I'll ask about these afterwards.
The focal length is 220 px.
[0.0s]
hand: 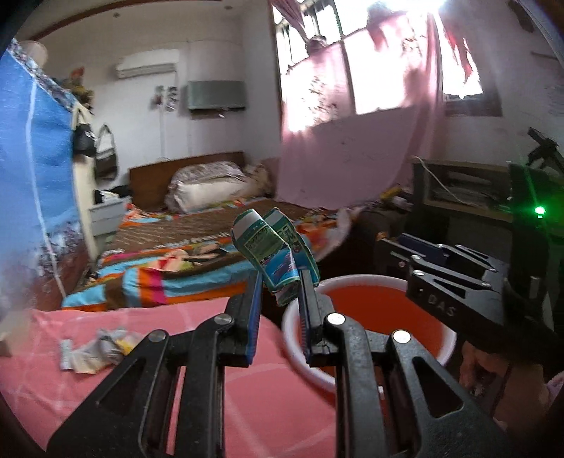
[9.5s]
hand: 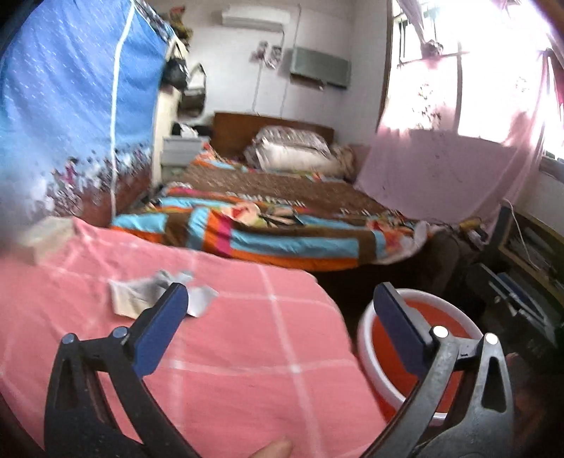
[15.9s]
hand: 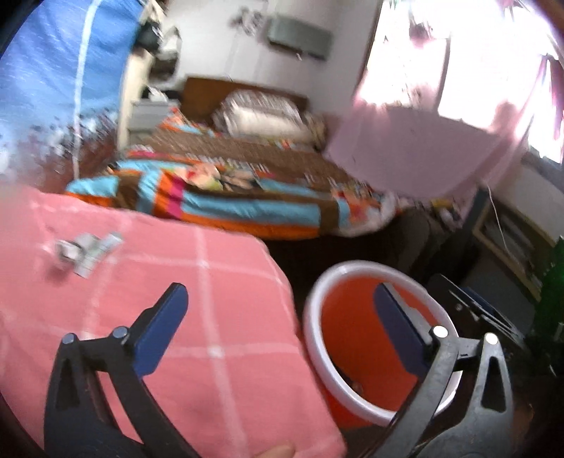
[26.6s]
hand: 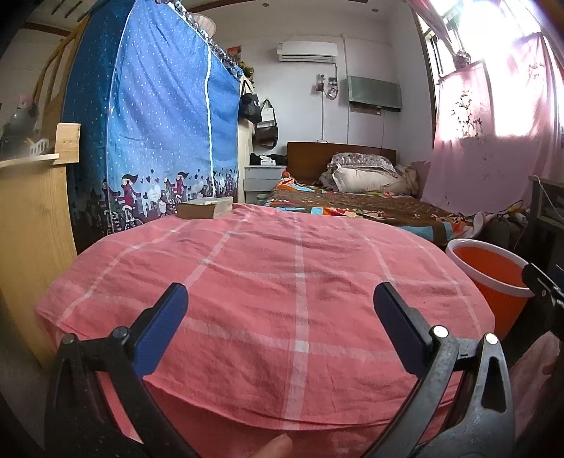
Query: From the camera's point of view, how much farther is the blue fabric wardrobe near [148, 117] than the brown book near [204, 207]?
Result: 0.27 meters
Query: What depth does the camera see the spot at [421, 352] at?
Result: 0.05 meters
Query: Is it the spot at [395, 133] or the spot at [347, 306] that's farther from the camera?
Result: The spot at [395, 133]
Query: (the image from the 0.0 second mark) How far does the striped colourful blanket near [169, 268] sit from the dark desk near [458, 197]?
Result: 0.91 meters
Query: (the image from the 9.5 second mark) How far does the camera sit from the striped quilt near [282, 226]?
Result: 0.66 meters
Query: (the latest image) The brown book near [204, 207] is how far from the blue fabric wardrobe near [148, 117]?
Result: 0.61 meters
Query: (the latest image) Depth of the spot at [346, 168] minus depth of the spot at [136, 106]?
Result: 1.41 meters
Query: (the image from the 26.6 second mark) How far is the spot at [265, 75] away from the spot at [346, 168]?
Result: 1.70 meters
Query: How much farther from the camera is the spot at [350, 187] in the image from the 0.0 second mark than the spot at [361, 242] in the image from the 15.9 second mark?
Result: 0.56 meters
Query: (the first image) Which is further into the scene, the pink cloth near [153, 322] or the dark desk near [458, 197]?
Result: The dark desk
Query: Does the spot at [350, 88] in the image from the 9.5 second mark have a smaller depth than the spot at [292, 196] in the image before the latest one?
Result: No
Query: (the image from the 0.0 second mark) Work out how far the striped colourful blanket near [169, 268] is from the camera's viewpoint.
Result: 0.60 meters
